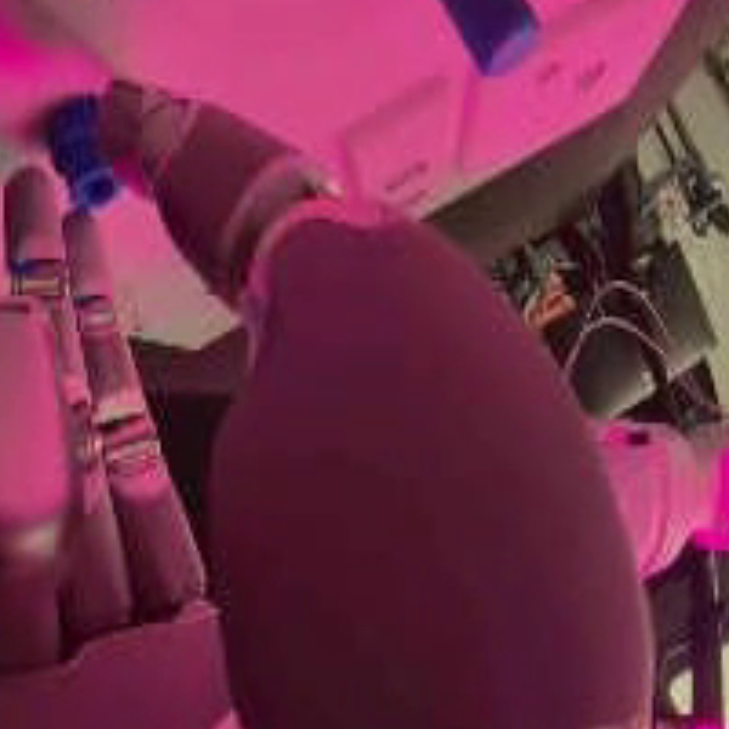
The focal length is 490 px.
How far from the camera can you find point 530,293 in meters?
1.468

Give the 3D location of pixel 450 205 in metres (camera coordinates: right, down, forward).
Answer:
(0.067, -0.094, 0.369)

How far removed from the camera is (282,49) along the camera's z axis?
0.423ft

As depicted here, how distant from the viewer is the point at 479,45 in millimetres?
97

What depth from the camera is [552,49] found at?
0.206 m

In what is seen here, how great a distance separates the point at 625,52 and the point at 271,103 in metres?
0.225

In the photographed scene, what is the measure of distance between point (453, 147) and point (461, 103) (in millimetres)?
38

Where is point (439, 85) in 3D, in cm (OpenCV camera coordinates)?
(3.5, -9.2, 19.6)

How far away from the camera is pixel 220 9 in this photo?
102 millimetres

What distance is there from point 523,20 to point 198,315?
267mm

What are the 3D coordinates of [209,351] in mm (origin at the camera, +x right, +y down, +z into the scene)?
(-137, -9, 422)

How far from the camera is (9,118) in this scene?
99 mm

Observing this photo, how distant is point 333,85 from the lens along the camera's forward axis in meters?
0.161

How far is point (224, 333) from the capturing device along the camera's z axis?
1.244ft

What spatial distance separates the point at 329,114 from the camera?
0.585ft
